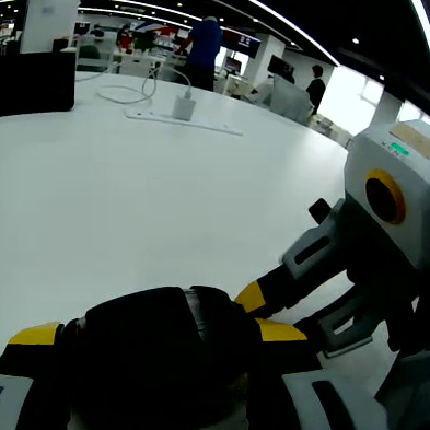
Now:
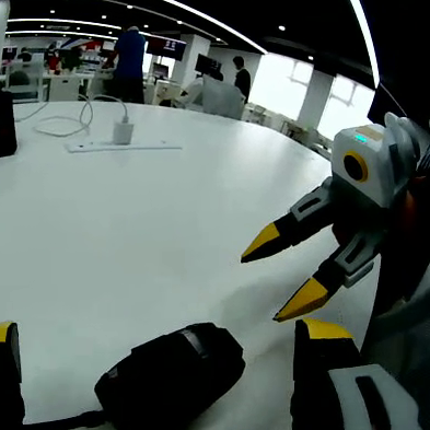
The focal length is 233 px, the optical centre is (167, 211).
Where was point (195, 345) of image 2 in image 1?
[194, 313]
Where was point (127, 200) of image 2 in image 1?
[174, 169]
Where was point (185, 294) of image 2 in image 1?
[211, 273]
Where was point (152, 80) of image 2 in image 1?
[224, 73]
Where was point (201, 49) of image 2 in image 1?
[276, 51]
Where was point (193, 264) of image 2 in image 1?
[228, 244]
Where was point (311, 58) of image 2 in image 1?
[382, 78]
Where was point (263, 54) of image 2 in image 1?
[335, 65]
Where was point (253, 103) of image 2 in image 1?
[321, 115]
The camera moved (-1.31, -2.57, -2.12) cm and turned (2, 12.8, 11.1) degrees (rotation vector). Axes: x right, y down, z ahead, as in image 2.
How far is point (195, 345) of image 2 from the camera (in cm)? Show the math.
Match in image 1: (194, 313)
Lens distortion: too large to triangulate
Depth by eye ≈ 9.5 cm
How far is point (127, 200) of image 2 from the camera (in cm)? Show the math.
Match in image 1: (174, 169)
Lens distortion: small
With the camera's turn undone = (174, 169) rotated by (-2, -12.8, -11.1) degrees = (114, 181)
Disparity in y = 181 - 200 = -19 px
Pixels from centre = 181 - 211 = -30 px
Depth = (focal length · move down - pixels from centre · move ahead) / disparity = (233 · (-2.57) - (-30) · (-2.12)) / (-19) = (-598.81 - 63.6) / (-19) = -662.41 / (-19) = 34.9 cm
